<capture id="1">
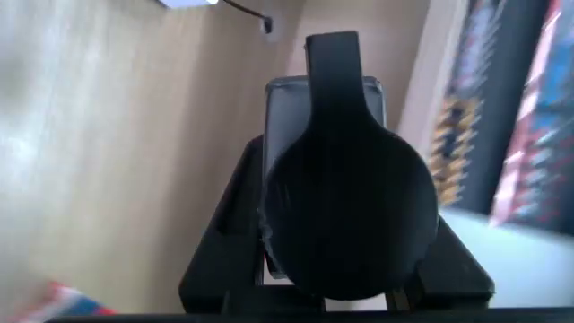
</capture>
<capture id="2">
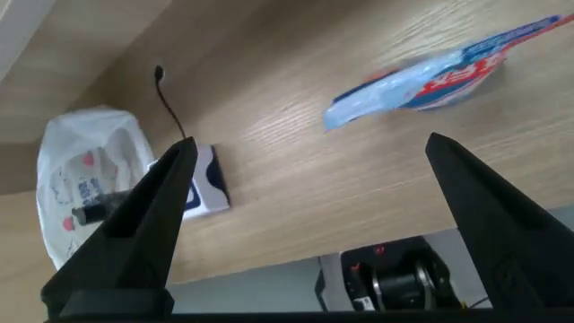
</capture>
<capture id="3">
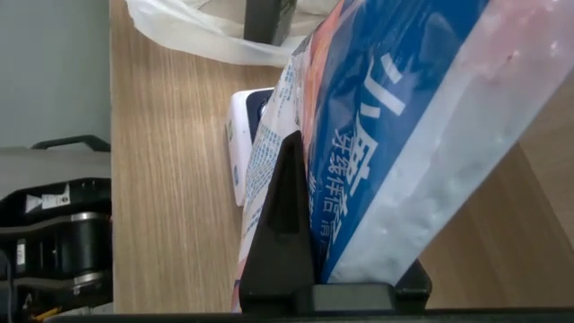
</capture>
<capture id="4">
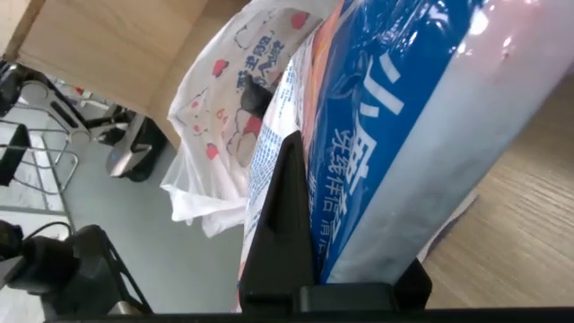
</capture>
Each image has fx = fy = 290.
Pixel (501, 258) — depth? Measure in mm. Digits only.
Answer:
239
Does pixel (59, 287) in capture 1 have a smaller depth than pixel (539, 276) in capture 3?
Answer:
yes
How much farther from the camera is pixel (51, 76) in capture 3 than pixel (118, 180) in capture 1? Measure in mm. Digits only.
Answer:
739
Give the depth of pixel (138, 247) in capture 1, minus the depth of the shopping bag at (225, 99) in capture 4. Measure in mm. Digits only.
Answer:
-113
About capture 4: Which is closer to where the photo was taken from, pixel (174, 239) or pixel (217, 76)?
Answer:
pixel (217, 76)
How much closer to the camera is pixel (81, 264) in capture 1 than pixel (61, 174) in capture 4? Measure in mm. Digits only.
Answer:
2351
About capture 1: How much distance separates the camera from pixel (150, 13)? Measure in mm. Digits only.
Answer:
264
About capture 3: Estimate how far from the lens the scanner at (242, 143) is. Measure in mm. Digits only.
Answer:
259
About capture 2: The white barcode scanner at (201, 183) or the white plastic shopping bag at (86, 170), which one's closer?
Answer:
white barcode scanner
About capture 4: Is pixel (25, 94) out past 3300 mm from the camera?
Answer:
no
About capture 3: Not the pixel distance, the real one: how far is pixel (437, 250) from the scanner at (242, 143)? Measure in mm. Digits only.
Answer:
211
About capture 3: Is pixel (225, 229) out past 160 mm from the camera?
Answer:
yes
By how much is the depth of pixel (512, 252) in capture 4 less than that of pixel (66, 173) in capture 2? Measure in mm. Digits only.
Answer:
273
